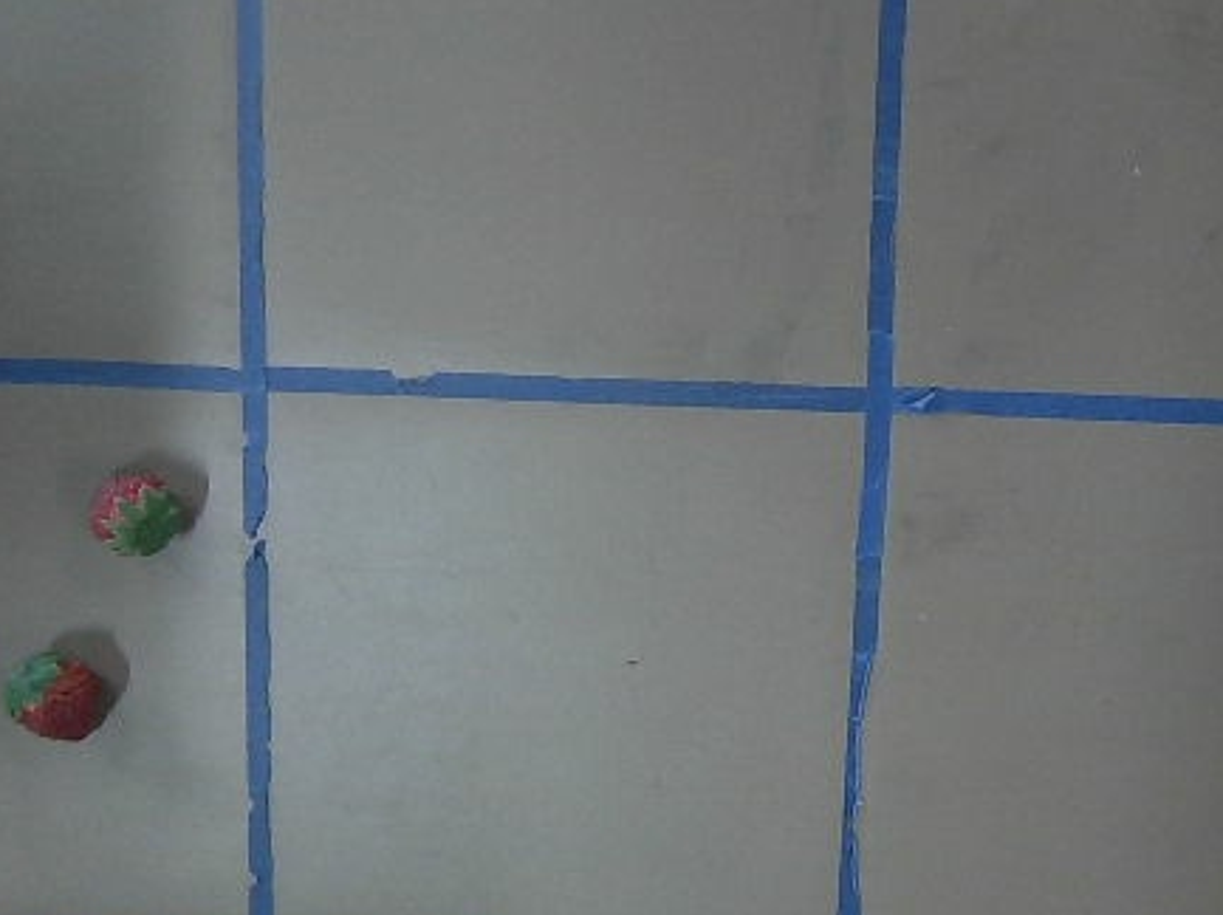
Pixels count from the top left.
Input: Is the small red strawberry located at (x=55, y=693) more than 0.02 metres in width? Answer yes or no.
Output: Yes
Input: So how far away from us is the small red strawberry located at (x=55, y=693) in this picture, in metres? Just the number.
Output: 0.502
